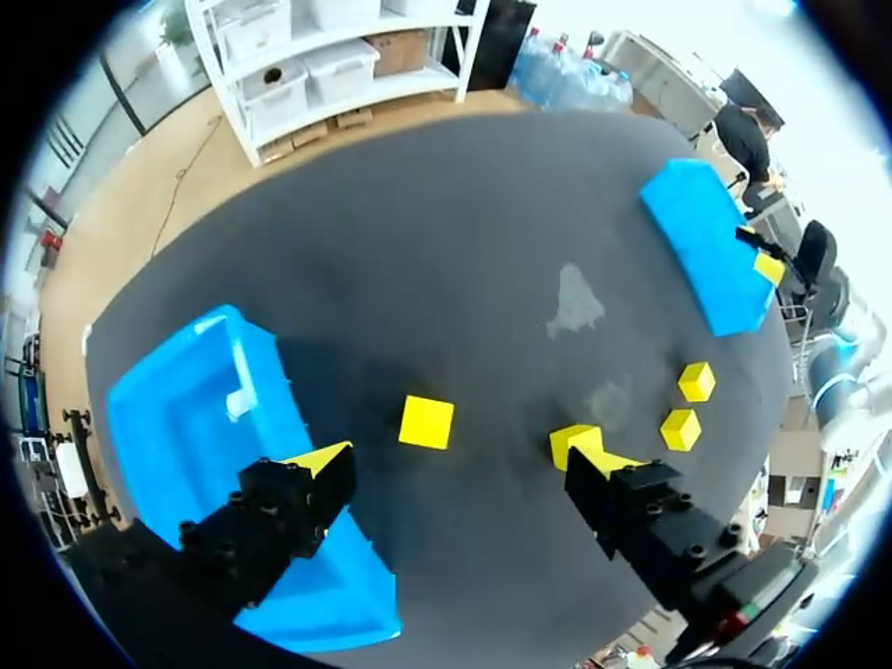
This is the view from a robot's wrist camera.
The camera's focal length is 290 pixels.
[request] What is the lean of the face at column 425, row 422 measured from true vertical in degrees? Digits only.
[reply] 88
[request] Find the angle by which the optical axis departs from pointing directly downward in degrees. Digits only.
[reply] 14
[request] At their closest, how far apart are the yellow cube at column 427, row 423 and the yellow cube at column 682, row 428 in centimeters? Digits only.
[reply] 21.7
